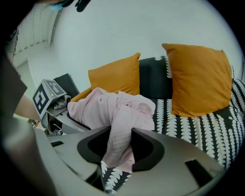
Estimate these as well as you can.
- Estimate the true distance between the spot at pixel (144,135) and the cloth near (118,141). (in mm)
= 44
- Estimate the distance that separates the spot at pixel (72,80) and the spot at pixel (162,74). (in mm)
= 1665
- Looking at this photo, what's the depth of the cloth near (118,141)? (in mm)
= 81
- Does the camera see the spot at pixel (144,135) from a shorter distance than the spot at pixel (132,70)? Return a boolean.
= true
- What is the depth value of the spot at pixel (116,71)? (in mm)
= 306
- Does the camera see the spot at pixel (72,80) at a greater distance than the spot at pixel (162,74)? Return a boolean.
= true
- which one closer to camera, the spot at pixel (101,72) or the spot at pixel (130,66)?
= spot at pixel (130,66)
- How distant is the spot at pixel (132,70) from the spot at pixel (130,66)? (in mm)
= 26
